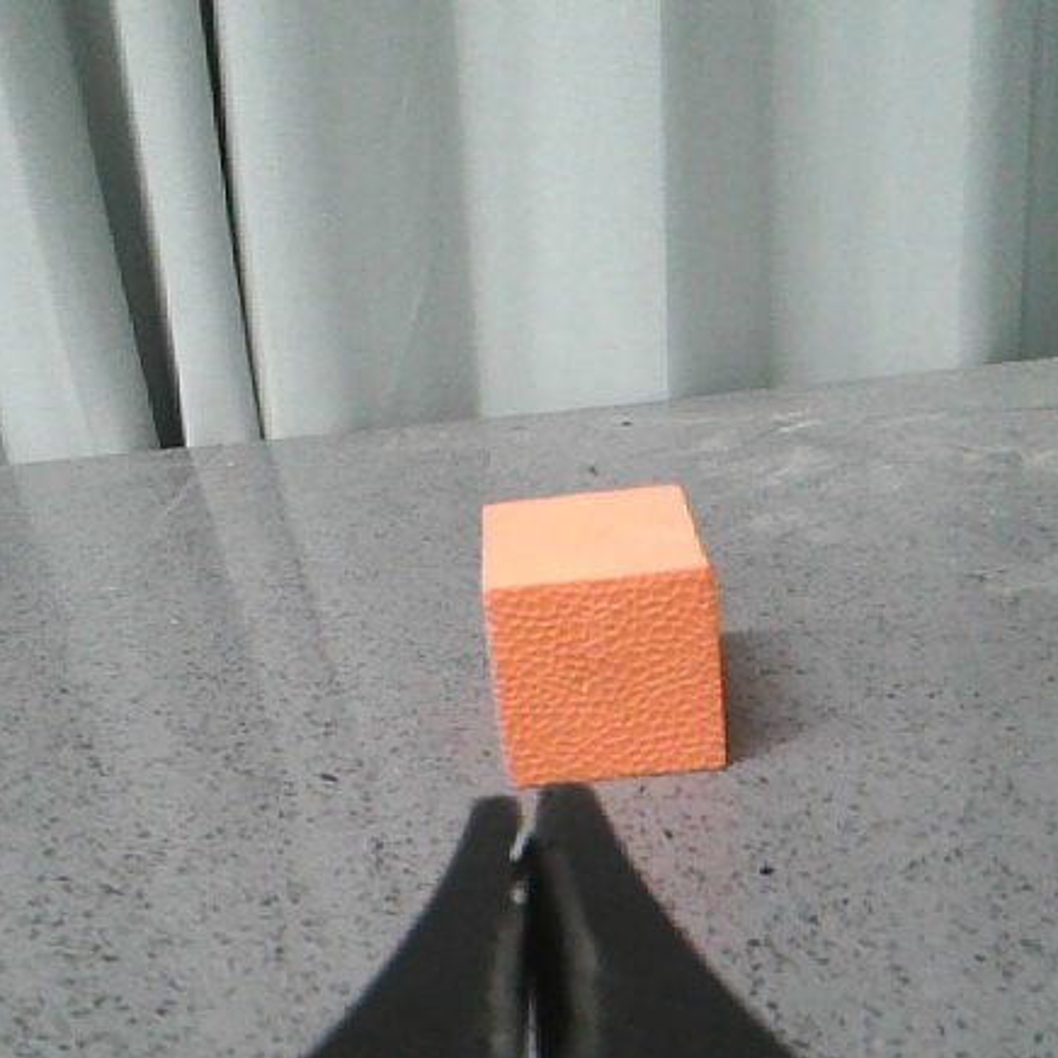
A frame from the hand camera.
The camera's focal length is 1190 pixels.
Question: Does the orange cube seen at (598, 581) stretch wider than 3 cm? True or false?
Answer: True

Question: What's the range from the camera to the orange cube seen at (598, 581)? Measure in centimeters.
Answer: 29.7 cm

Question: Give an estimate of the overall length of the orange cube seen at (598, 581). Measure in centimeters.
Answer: 8.2 cm

